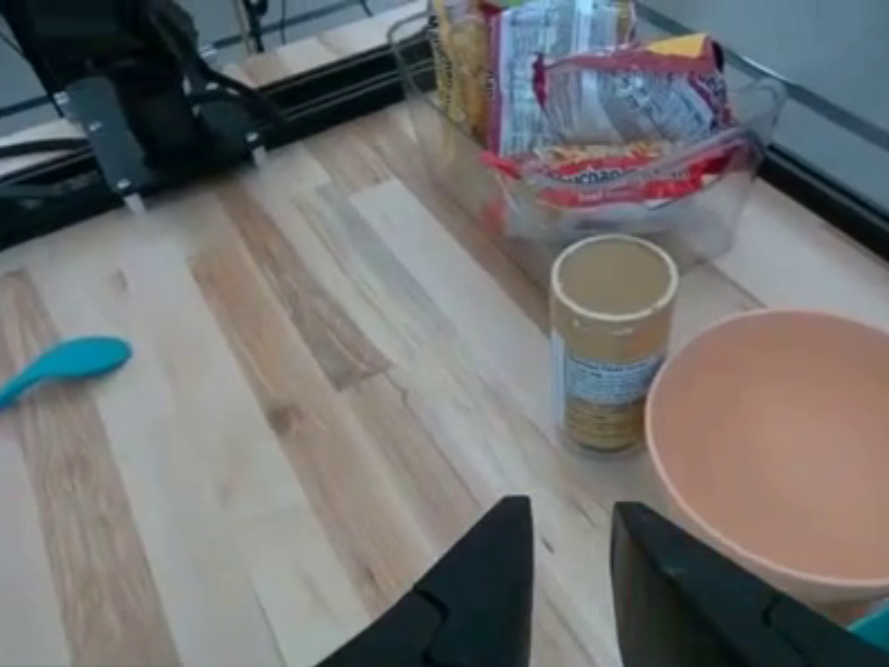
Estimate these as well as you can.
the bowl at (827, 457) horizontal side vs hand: right
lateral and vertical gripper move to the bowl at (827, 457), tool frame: right 6 in / down 4 in
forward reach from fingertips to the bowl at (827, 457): 10 in
